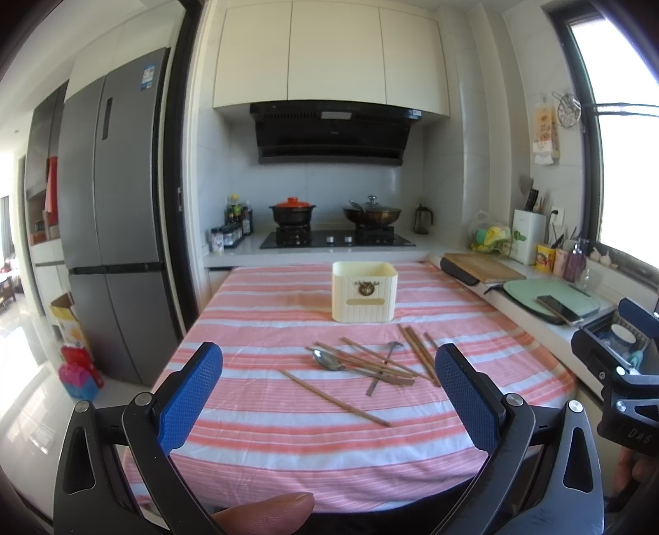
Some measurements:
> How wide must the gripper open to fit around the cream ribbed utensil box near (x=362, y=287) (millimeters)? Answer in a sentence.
The cream ribbed utensil box near (x=362, y=287) is approximately 158 mm in width.
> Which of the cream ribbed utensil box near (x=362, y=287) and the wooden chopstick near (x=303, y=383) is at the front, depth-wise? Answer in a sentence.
Out of the cream ribbed utensil box near (x=362, y=287) and the wooden chopstick near (x=303, y=383), closest to the camera is the wooden chopstick.
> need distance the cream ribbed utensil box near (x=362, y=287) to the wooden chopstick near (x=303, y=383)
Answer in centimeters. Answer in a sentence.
The straight-line distance between the cream ribbed utensil box near (x=362, y=287) and the wooden chopstick near (x=303, y=383) is 28 cm.
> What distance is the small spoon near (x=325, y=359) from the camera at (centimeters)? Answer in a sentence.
The distance from the camera to the small spoon near (x=325, y=359) is 48 cm.
